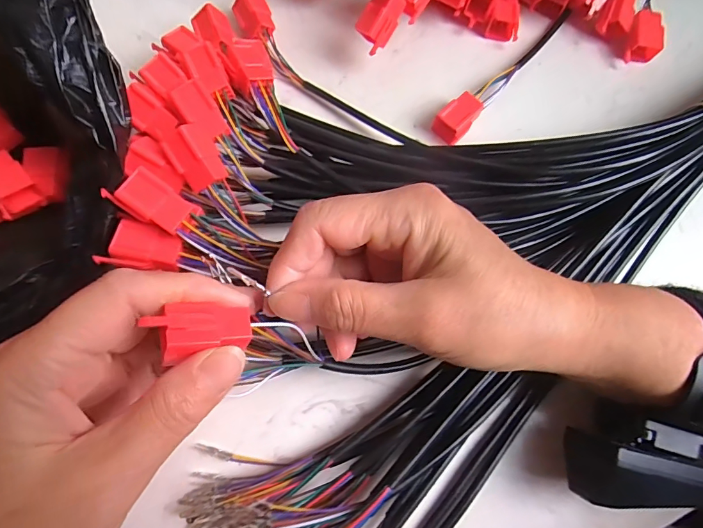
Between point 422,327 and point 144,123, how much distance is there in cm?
18.2

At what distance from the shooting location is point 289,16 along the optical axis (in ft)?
1.023

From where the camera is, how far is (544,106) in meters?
0.293

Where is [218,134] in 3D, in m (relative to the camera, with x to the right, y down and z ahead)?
(-0.071, -0.068, 0.228)

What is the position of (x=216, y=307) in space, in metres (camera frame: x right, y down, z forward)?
(-0.050, 0.016, 0.158)

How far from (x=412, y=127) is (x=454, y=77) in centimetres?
4.9

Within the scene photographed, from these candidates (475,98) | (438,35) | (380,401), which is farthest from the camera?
(438,35)

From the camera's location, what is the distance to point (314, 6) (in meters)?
0.316

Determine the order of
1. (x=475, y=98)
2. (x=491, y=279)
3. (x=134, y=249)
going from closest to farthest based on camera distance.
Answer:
(x=491, y=279), (x=134, y=249), (x=475, y=98)

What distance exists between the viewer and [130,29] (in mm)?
303

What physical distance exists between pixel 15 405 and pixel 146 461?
0.041 meters

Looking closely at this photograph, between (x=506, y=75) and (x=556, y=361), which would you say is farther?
(x=506, y=75)

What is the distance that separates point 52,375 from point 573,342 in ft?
0.590

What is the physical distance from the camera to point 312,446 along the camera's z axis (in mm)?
228

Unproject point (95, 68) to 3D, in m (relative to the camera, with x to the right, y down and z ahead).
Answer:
(-0.111, -0.085, 0.186)

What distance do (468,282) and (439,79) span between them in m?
0.198

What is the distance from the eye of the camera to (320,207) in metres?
0.165

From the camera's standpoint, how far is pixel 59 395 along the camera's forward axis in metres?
0.133

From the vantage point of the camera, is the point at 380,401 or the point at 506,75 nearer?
the point at 380,401

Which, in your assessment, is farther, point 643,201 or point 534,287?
point 643,201

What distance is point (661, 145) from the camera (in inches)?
9.53

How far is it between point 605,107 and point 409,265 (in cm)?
22.7

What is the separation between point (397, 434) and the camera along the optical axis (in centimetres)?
22.2
